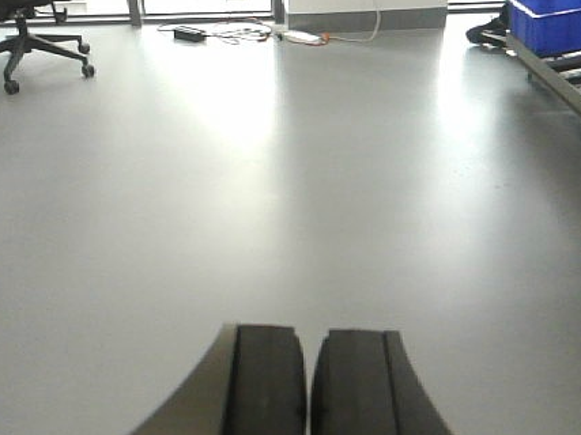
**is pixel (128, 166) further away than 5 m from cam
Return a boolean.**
false

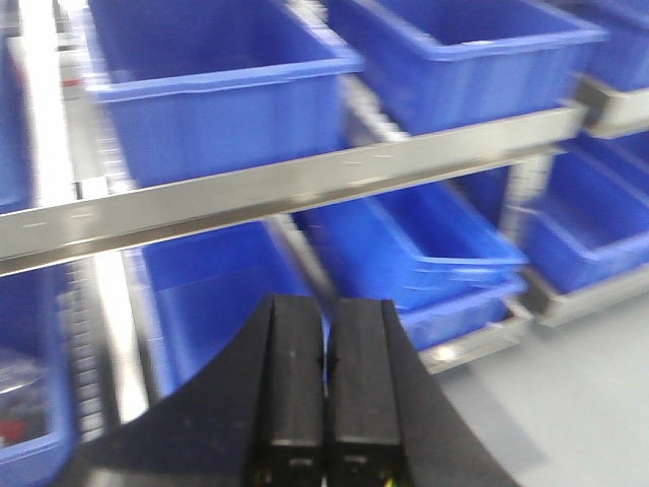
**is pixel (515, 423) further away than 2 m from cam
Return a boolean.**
false

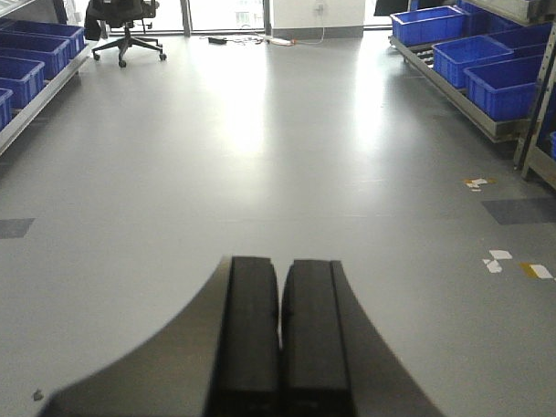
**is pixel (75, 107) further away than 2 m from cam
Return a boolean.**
true

